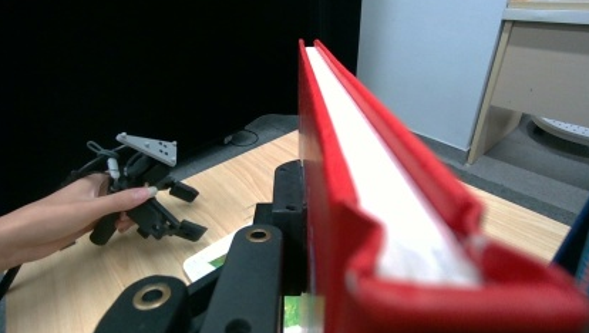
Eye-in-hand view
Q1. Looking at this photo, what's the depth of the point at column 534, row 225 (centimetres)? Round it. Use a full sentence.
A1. The camera is separated from the point at column 534, row 225 by 41 cm.

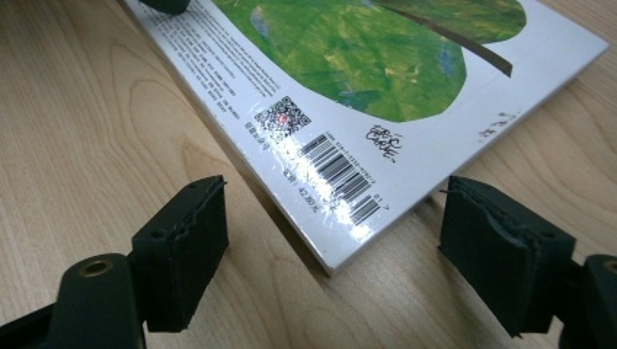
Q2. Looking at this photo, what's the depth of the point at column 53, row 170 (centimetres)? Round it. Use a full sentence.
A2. The camera is separated from the point at column 53, row 170 by 12 cm.

